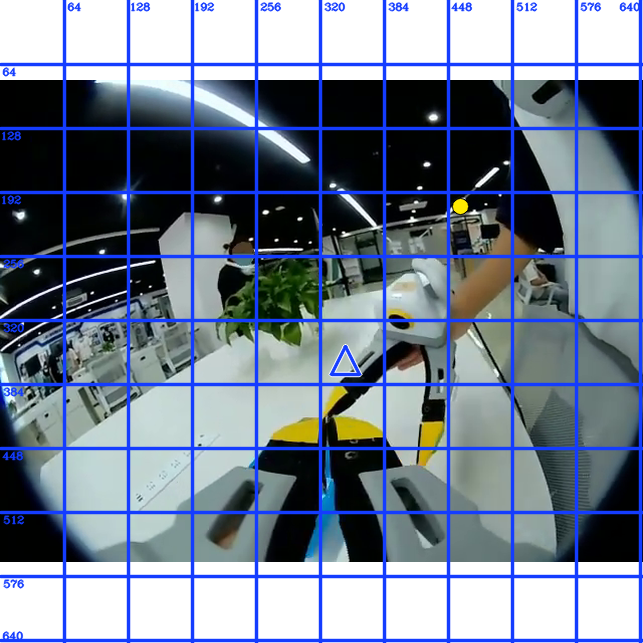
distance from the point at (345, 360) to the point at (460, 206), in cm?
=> 637.3
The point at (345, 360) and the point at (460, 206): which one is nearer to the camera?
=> point at (345, 360)
